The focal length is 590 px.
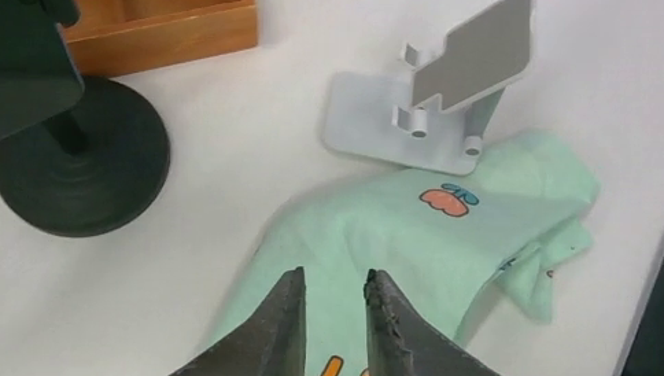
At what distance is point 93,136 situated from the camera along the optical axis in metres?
0.38

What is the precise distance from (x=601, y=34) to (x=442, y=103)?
0.21m

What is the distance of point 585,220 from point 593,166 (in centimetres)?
4.5

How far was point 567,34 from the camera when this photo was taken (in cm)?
48.1

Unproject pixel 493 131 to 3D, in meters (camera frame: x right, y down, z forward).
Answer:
(0.120, -0.042, 0.440)

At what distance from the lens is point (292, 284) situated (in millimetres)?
128

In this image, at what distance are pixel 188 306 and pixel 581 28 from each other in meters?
0.38

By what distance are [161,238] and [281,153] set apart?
100 millimetres

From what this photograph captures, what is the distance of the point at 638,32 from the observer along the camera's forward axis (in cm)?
48.9

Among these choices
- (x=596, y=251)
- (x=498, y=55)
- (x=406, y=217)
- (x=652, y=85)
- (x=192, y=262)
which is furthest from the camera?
(x=652, y=85)

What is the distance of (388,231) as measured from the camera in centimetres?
35.6

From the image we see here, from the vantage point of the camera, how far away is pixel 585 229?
0.40 m

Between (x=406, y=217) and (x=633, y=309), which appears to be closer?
(x=406, y=217)

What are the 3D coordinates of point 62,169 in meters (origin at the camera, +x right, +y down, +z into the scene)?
(-0.168, -0.011, 0.373)

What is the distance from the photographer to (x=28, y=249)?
37.6 cm

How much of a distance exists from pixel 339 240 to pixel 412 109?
9.7 centimetres

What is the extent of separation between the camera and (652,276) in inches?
16.10

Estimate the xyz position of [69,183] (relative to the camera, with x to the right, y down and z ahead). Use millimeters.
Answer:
(-164, -3, 372)

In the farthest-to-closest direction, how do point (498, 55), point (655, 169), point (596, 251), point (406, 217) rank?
point (655, 169)
point (596, 251)
point (406, 217)
point (498, 55)

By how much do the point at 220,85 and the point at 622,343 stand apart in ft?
1.09

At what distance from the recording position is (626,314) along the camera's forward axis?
397mm

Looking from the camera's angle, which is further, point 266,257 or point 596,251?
point 596,251

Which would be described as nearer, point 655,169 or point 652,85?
point 655,169
